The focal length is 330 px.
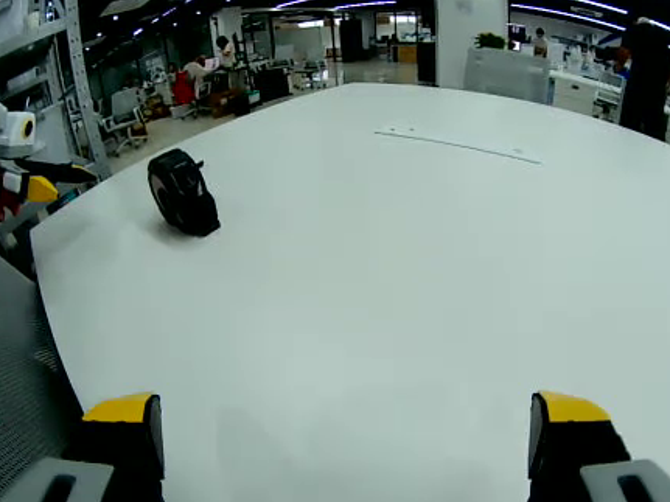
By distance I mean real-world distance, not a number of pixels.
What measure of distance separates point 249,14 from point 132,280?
6.835m

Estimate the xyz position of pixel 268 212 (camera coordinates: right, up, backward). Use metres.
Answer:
(-0.076, 0.044, -0.366)

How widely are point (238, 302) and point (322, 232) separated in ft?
0.366

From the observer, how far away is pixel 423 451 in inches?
5.72

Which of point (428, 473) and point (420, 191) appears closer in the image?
point (428, 473)

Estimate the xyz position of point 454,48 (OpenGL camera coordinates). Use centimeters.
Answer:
(201.8, 346.7, -458.4)

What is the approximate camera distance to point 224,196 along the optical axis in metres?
0.415

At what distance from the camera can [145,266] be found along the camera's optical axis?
0.304m

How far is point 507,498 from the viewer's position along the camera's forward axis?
11.3cm

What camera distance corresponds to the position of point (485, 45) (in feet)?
9.151

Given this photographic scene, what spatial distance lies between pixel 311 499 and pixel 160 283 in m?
0.234

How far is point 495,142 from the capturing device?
510 mm

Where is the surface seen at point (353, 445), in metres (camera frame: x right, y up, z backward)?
(0.009, -0.104, -0.154)

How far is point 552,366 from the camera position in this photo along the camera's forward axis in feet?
0.561

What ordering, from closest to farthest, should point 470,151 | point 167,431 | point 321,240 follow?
point 167,431 < point 321,240 < point 470,151

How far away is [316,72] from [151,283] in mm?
5894

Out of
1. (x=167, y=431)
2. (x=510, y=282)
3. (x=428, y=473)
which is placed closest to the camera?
(x=428, y=473)

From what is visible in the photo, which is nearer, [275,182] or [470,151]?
[275,182]

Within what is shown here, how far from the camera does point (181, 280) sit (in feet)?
0.922

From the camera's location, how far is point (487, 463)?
0.132 m

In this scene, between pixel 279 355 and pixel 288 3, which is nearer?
pixel 279 355

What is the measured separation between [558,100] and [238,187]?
2.992m

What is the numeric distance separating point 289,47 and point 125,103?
3.163 m
